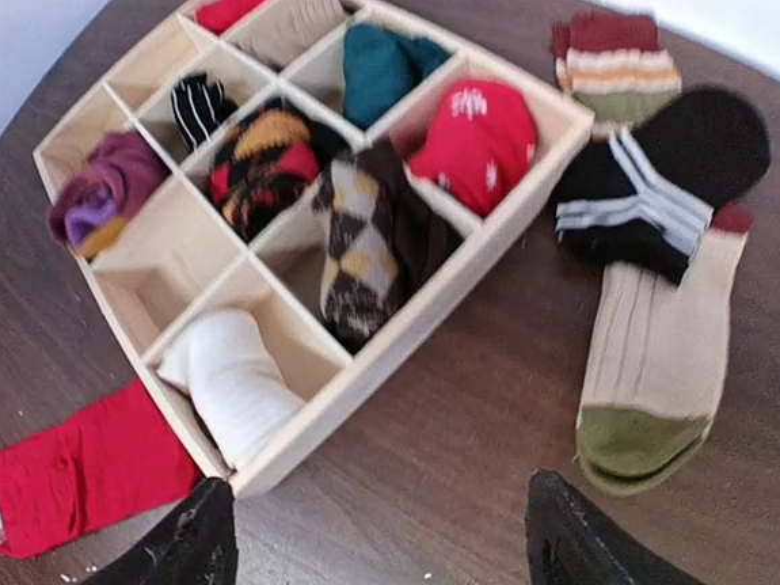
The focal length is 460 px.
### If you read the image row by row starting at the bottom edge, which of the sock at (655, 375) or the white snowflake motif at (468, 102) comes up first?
The sock

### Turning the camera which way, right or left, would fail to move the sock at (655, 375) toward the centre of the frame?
Left

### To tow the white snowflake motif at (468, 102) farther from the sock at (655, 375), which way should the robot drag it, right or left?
Left

